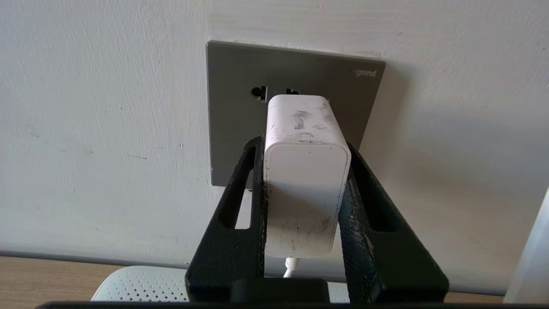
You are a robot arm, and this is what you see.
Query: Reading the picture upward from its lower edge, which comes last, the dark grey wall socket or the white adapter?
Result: the dark grey wall socket
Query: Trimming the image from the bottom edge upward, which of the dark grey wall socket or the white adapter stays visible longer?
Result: the dark grey wall socket
